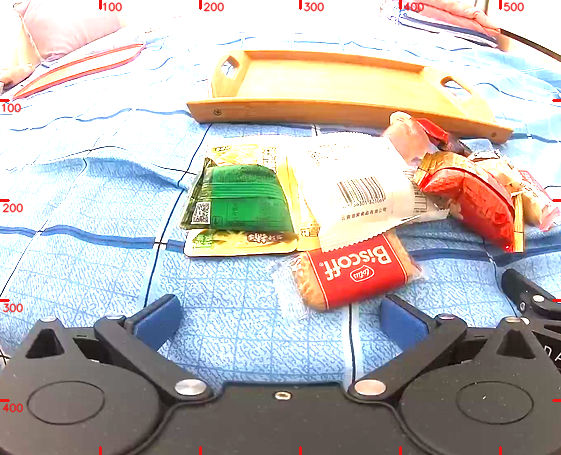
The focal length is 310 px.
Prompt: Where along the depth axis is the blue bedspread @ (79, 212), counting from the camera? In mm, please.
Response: 193

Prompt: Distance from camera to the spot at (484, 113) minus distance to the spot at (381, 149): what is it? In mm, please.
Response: 107

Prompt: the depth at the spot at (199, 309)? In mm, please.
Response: 146

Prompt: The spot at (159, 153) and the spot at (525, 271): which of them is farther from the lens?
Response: spot at (159, 153)

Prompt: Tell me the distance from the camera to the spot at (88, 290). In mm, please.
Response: 148

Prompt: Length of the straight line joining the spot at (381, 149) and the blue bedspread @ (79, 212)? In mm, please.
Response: 225

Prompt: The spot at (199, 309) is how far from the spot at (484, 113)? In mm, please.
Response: 390

